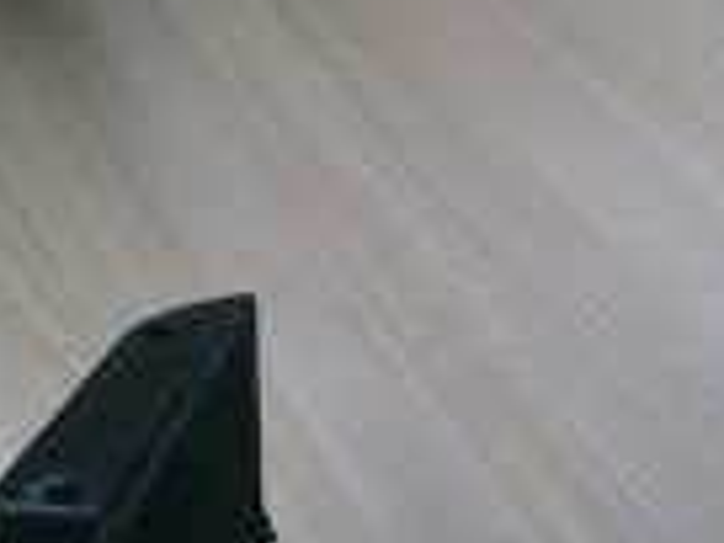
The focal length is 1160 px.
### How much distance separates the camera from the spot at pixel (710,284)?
17.8 centimetres

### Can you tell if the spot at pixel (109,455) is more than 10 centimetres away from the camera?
No

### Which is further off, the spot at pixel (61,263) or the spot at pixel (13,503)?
The spot at pixel (61,263)

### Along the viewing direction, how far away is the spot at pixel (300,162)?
21.3 centimetres

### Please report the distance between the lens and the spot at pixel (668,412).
16.5 centimetres

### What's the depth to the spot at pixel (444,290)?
18.8 centimetres

